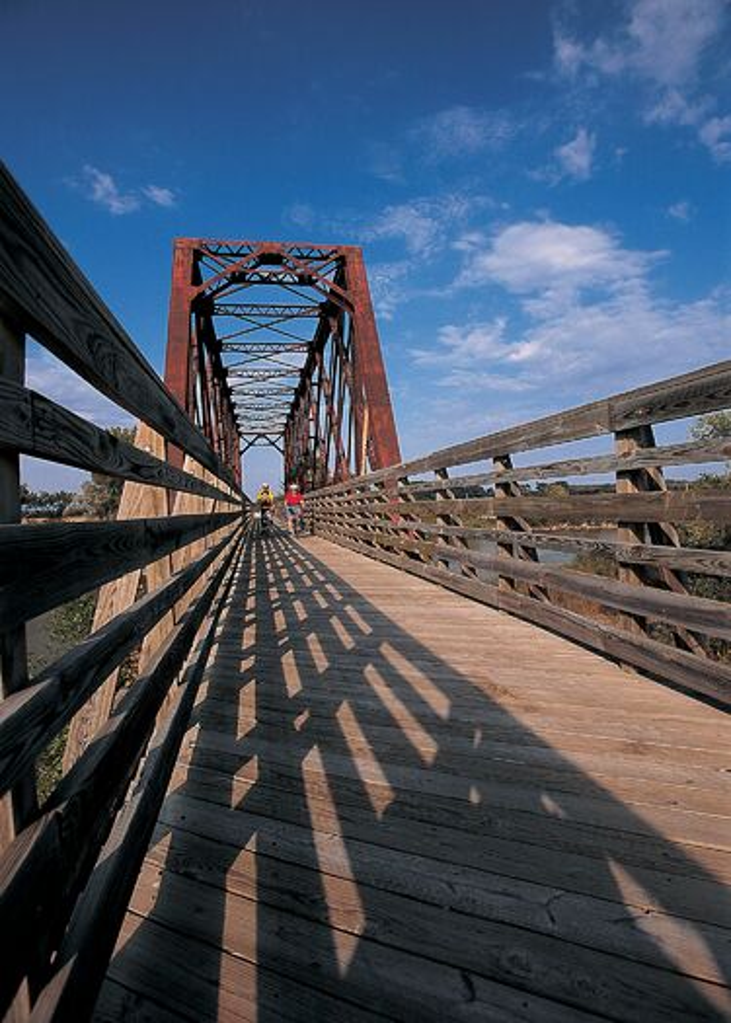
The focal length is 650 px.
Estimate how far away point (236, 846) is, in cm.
239.3
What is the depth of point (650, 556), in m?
2.972
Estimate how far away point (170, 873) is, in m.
2.337
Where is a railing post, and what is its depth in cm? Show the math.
Position in the image: (648, 534)
Endpoints: (628, 429), (681, 647)
Span in pixels = √((681 − 628)² + (647 − 429)²) = 224 px
Physical span ≈ 105.0 cm
Depth = focal length × physical span / span in pixels = 650 × 105.0 / 224 = 304.7 cm
